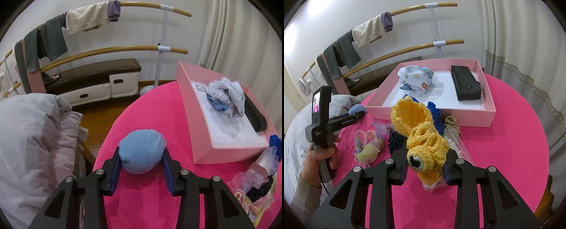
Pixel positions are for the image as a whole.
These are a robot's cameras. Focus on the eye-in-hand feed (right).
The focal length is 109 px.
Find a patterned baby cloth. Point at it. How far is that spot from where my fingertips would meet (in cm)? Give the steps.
Where the fingertips would meet: pixel (424, 143), depth ≈ 12.9 cm
Patterned baby cloth: pixel (416, 78), depth ≈ 26.9 cm
Ahead = object depth − fingertip depth = 26.9 − 12.9 = 14.0 cm
Right of the fingertips ≈ -2.0 cm
Down from the fingertips ≈ -12.6 cm
Straight-line distance = √(ahead² + right² + down²) = √(14.0² + (-2.0)² + (-12.6)²) = 18.9 cm
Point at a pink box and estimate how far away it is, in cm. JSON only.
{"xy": [486, 116], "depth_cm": 17.6}
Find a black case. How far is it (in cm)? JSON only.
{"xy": [465, 85], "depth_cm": 25.3}
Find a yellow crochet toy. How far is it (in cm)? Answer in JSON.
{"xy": [423, 137], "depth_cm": 9.1}
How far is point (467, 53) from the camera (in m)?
1.408
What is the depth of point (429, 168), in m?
0.078
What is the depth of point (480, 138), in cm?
18.8
